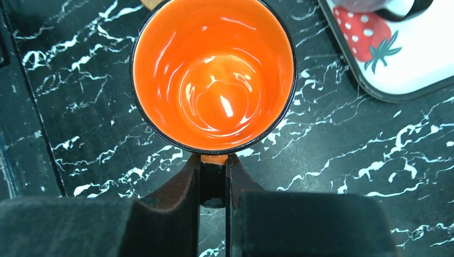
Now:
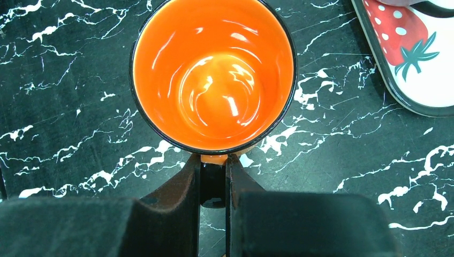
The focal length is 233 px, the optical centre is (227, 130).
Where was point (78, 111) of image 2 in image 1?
[112, 122]
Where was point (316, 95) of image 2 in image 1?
[301, 92]
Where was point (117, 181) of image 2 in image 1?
[147, 174]
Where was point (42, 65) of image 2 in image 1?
[81, 88]
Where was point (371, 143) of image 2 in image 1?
[350, 128]
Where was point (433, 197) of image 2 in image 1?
[405, 168]
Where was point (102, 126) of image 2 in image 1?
[132, 132]
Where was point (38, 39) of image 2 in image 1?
[77, 68]
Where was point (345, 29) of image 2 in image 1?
[321, 35]
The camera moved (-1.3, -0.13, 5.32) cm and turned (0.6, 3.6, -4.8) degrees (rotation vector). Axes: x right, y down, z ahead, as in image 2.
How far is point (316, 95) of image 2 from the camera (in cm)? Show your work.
In image 1: (301, 92)
Lens distortion: small
With the camera's turn undone = (301, 92) rotated by (-0.6, -3.6, 4.8) degrees = (288, 101)
Shift in x = 288 − 316 = -28 px
Pixels from centre = 288 − 227 = 61 px
Depth = (focal length × move right − pixels from centre × move ahead) / shift = (233 × (-1.3) − 61 × 5.32) / (-28) = (-302.9 − 324.52) / (-28) = -627.42 / (-28) = 22.4 cm
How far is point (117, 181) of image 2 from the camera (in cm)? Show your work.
In image 1: (147, 174)
Lens distortion: small
With the camera's turn undone = (147, 174) rotated by (-0.6, -3.6, 4.8) degrees = (126, 170)
Shift in y = 170 − 181 = -11 px
Pixels from centre = 170 − 130 = 40 px
Depth = (focal length × move down − pixels from centre × move ahead) / shift = (233 × (-0.13) − 40 × 5.32) / (-11) = (-30.29 − 212.8) / (-11) = -243.09 / (-11) = 22.1 cm
